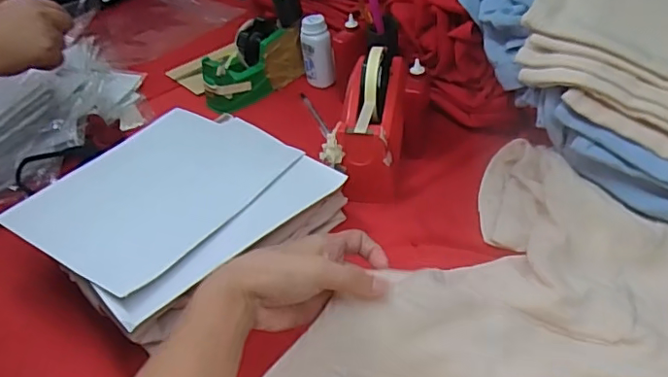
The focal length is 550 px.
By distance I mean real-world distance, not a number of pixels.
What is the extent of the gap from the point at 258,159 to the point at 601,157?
0.351 metres

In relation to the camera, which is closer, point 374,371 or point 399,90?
point 374,371

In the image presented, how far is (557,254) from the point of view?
50.9cm

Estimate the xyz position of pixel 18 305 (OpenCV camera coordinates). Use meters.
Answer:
(-0.360, 0.134, 0.620)

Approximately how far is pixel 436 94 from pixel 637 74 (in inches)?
10.53

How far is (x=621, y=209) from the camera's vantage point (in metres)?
0.536

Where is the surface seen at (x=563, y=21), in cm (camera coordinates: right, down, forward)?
(21.0, -15.2, 50.5)

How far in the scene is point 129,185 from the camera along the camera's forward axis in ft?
1.967

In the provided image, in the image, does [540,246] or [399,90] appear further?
[399,90]

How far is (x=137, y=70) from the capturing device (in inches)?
34.37

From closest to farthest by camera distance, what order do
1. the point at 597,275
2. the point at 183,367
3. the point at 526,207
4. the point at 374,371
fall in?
the point at 183,367
the point at 374,371
the point at 597,275
the point at 526,207

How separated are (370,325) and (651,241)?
11.63 inches

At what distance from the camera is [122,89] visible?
2.698 ft

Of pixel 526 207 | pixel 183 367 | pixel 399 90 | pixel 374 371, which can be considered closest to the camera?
pixel 183 367

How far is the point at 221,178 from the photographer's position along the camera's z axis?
1.975 feet

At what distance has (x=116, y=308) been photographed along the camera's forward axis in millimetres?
457

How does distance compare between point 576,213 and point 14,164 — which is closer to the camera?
point 576,213

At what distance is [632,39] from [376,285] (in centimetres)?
32.4

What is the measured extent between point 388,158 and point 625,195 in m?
0.236

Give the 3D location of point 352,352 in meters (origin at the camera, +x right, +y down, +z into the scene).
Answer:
(0.014, 0.125, 0.417)

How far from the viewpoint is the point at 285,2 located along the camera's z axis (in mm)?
810

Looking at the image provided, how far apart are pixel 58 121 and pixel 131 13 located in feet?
1.702

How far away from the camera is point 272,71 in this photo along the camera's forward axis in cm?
80.2
